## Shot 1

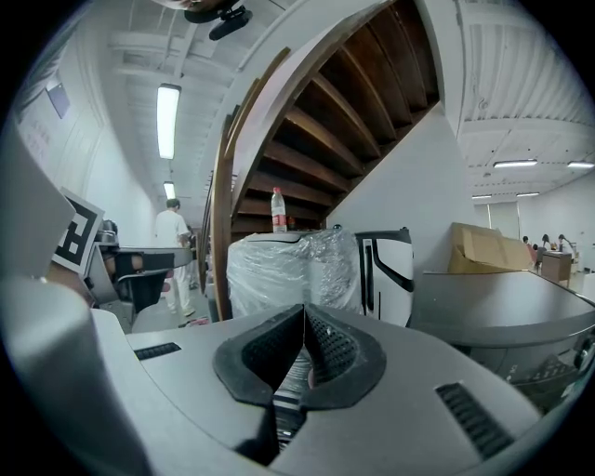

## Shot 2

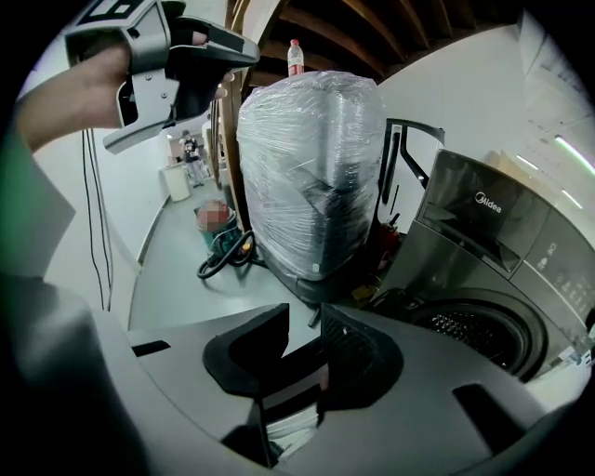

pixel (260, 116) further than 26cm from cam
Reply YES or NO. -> YES
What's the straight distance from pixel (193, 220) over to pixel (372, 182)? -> 211.2cm
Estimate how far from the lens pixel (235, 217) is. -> 104.6cm
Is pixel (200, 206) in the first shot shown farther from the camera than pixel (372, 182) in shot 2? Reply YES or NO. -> YES
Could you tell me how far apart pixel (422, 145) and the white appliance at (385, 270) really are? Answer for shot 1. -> 134.1cm
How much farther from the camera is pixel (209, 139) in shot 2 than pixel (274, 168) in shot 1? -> 104.0cm
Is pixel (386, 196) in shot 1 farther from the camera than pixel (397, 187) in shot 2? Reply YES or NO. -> YES
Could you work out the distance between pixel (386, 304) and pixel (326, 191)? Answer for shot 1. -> 133.4cm
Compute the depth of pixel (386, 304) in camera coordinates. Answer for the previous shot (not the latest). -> 93.8cm
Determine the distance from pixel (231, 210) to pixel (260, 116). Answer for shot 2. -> 79.6cm
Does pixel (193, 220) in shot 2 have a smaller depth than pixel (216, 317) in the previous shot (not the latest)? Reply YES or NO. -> NO
